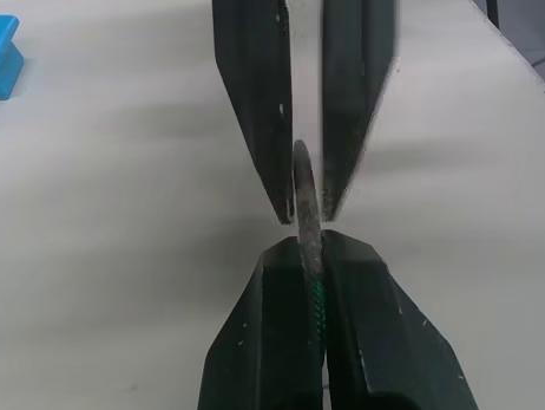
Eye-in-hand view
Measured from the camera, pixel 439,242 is 129 mm away.
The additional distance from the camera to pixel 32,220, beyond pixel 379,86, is 44 mm.
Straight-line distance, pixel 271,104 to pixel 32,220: 88 mm.
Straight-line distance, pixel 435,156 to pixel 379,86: 63 mm.
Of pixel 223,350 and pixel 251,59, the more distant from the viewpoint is pixel 251,59.
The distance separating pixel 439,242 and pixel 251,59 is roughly 71 mm.
